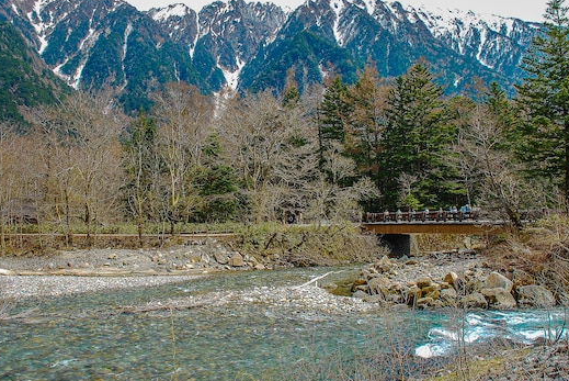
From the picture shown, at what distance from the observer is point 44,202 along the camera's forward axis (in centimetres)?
2876

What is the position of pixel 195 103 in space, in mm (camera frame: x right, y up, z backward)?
(-8753, 8537, -44473)

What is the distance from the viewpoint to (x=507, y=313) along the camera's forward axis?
39.6ft

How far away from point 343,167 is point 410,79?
10789mm

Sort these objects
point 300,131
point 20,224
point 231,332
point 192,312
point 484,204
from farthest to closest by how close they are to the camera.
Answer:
point 300,131 > point 20,224 > point 484,204 > point 192,312 > point 231,332

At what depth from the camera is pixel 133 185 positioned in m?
34.9

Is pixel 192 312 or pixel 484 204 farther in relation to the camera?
pixel 484 204

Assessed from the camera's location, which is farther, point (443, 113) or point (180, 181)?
point (443, 113)

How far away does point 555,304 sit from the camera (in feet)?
41.9

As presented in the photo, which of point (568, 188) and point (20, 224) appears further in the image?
point (20, 224)

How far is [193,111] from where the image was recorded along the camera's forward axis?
37.6 metres

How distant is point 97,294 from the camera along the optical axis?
15637mm

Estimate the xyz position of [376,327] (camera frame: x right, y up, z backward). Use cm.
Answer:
(213, -317, -1055)

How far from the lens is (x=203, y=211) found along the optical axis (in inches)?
1326

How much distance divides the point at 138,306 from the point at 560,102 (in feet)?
74.2

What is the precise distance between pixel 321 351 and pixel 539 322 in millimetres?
5469

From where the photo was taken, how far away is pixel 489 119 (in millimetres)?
34972

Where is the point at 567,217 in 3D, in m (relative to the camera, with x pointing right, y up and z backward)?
(10.84, -1.05, -17.60)

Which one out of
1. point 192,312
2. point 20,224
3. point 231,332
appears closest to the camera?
point 231,332

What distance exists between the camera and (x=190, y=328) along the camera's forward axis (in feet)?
35.9

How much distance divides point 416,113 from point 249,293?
87.2 feet

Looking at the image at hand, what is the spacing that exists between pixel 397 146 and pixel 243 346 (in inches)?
1196

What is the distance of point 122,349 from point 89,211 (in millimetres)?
18670
